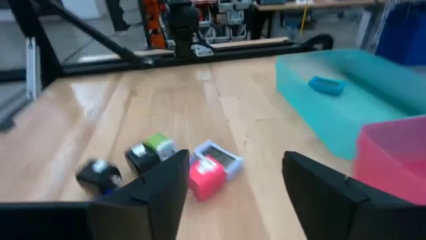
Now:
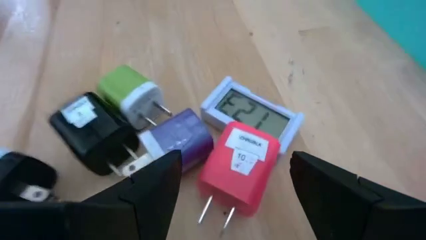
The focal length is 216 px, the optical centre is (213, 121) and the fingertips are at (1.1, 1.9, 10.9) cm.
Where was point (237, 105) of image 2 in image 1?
[212, 152]
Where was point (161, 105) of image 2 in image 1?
[174, 151]
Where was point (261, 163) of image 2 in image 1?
[211, 172]
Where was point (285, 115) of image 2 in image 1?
[233, 158]
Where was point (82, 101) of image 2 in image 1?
[140, 145]
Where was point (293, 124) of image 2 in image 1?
[236, 161]
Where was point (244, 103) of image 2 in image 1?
[216, 152]
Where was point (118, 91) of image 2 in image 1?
[155, 142]
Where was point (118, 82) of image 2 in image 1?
[155, 139]
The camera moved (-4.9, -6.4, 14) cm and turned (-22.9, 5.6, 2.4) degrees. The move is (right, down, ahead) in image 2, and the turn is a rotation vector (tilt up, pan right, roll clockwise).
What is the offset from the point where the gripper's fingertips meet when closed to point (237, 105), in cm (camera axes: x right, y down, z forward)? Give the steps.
Match in image 1: (212, 152)
Lens distortion: small
Corrected for the turn = (212, 152) rotated by (22.9, -5.6, -2.4) degrees = (190, 65)
Shift in x = 190 - 237 = -47 px
Pixels from centre = 190 - 213 = -23 px
Depth = (focal length * move right - pixels from centre * move ahead) / shift = (216 * (-4.9) - (-23) * 14) / (-47) = (-1058.4 - (-322)) / (-47) = -736.4 / (-47) = 15.7 cm
Right of the camera = (x - centre x) * depth / focal length = (237 - 213) * 15.7 / 216 = 1.7 cm
Down from the camera = (y - centre y) * depth / focal length = (105 - 121) * 15.7 / 216 = -1.2 cm
Offset = (right, down, depth) - fingertips = (1.7, -1.2, 15.7) - (1.1, 1.9, 10.9) = (0.6, -3.1, 4.8) cm
Between the fingers? no
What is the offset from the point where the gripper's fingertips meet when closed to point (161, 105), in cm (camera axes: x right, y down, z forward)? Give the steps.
Match in image 1: (174, 151)
Lens distortion: small
Corrected for the turn = (174, 151) rotated by (22.9, -5.6, -2.4) degrees = (150, 65)
Shift in y = 65 - 105 = -40 px
Pixels from centre = 65 - 121 = -56 px
Depth = (focal length * move down - pixels from centre * move ahead) / shift = (216 * (-6.4) - (-56) * 14) / (-40) = (-1382.4 - (-784)) / (-40) = -598.4 / (-40) = 15.0 cm
Right of the camera = (x - centre x) * depth / focal length = (161 - 213) * 15.0 / 216 = -3.6 cm
Down from the camera = (y - centre y) * depth / focal length = (105 - 121) * 15.0 / 216 = -1.1 cm
Offset = (right, down, depth) - fingertips = (-3.6, -1.1, 15.0) - (1.1, 1.9, 10.9) = (-4.7, -3.0, 4.1) cm
Between the fingers? no
